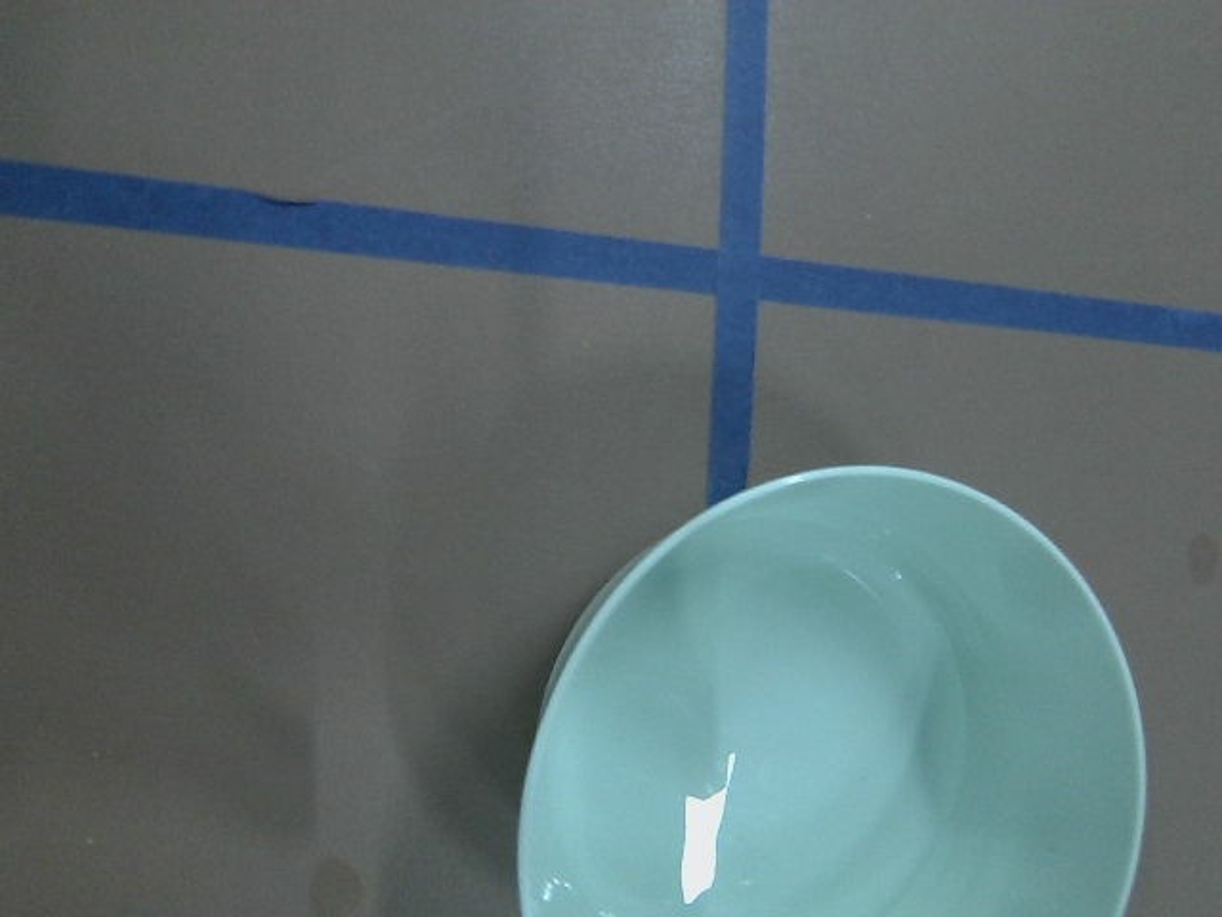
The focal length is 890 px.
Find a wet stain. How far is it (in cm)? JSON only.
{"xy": [337, 889], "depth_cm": 17.5}
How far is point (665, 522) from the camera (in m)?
0.19
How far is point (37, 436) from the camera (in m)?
0.16
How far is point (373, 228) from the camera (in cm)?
17.6
